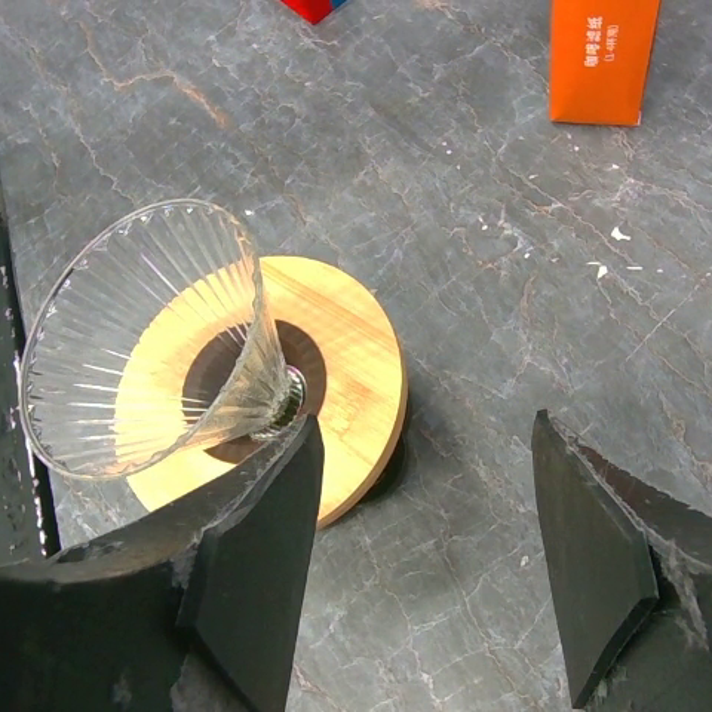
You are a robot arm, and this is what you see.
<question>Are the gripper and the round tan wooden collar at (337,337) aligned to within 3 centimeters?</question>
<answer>no</answer>
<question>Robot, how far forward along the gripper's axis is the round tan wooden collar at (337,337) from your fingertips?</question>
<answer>around 3.4 inches</answer>
